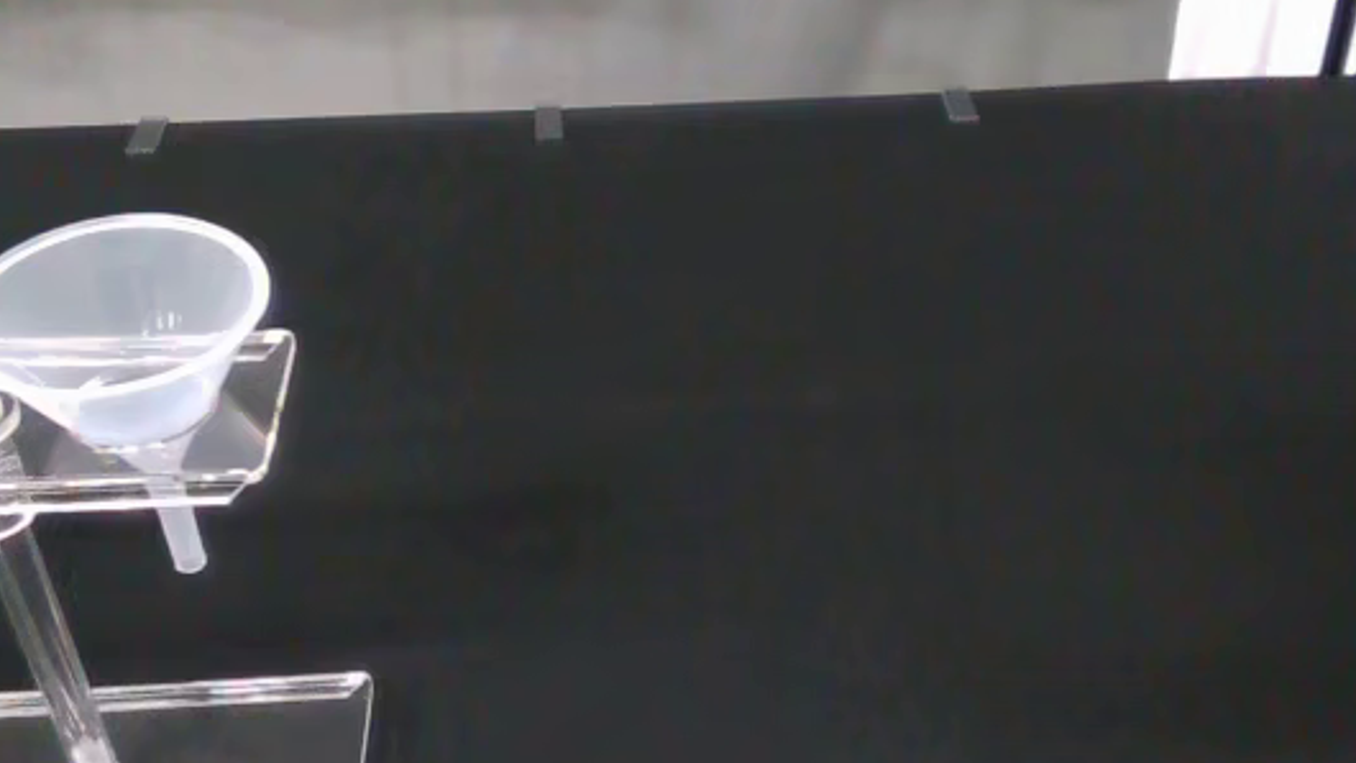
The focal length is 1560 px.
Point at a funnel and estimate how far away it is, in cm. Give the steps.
Pixel: (116, 318)
Edges: (74, 436), (250, 247)
Span in pixels = sqrt((250 - 74)^2 + (436 - 247)^2) = 258 px
Actual span: about 7.6 cm
Depth = focal length * actual span / span in pixels = 1560 * 7.6 / 258 = 46.0 cm
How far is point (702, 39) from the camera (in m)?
1.371
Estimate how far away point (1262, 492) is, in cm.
73.2
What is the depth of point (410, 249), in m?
0.904
